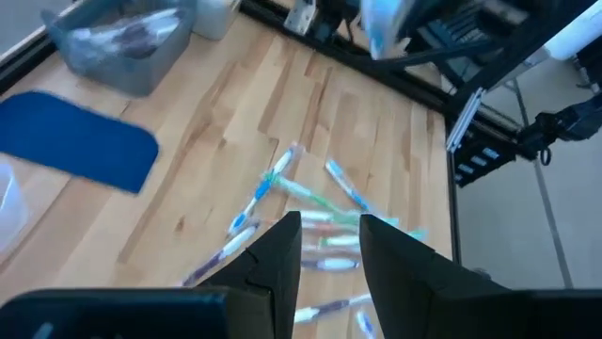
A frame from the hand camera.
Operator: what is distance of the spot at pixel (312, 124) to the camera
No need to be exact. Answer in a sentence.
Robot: The camera is 57 centimetres from the spot at pixel (312, 124).
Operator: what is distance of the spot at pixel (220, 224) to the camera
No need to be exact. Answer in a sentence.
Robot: The camera is 42 centimetres from the spot at pixel (220, 224).
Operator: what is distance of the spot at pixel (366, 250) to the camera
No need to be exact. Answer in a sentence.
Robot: The camera is 10 centimetres from the spot at pixel (366, 250).
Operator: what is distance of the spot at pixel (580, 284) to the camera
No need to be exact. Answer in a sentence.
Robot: The camera is 185 centimetres from the spot at pixel (580, 284).
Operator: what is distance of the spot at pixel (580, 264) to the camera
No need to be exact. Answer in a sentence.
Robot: The camera is 194 centimetres from the spot at pixel (580, 264).
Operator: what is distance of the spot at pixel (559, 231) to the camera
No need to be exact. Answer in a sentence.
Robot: The camera is 202 centimetres from the spot at pixel (559, 231).
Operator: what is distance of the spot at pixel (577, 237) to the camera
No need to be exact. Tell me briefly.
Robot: 205 centimetres, roughly.
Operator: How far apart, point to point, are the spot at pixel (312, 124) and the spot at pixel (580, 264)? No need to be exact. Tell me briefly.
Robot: Roughly 234 centimetres.
